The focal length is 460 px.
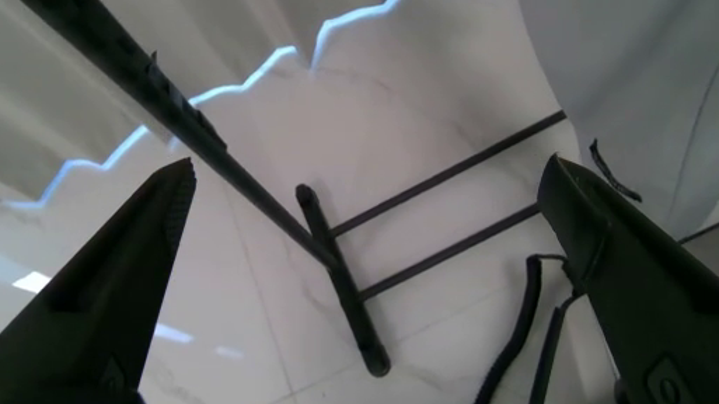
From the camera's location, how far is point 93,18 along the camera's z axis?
321 millimetres

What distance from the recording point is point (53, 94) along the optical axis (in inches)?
38.60

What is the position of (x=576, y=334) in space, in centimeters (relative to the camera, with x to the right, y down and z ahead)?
(34.3, 20.9, 75.3)

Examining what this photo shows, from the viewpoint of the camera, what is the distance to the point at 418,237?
2.898ft

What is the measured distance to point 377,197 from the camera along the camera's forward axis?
0.942 m

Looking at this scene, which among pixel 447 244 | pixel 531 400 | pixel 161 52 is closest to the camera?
pixel 531 400

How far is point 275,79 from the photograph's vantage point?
114.7 cm

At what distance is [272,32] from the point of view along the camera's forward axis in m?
1.097

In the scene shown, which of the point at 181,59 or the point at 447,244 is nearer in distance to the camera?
the point at 447,244

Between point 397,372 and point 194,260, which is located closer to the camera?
point 397,372

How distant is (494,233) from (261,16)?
0.718 m

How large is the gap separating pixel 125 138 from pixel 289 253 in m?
0.579

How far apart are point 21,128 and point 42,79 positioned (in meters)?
0.173

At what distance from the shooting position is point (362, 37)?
3.704 ft

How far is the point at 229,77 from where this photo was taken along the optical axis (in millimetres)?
1142

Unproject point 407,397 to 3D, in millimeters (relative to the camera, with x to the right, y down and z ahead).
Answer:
(77, 323, 774)

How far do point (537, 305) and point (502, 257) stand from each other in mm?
97

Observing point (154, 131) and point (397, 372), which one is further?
point (154, 131)

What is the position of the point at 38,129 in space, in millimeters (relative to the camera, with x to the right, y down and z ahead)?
(-776, -174, 1044)

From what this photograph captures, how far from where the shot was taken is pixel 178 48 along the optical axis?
1027mm

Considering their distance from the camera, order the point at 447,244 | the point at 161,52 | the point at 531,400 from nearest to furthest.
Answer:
the point at 531,400
the point at 447,244
the point at 161,52

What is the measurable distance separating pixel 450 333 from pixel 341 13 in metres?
0.798

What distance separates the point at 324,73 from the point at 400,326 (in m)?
0.629
